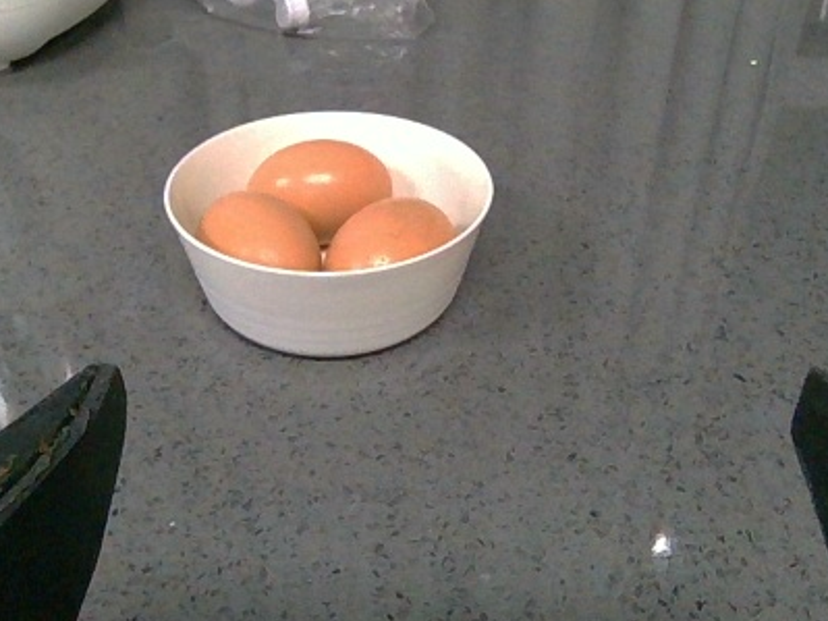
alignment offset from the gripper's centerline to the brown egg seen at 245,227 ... left by 5 centimeters, down by 8 centimeters
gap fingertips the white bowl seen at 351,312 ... 17 centimeters
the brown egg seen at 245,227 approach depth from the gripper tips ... 17 centimeters
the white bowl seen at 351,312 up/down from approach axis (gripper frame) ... down by 10 centimeters
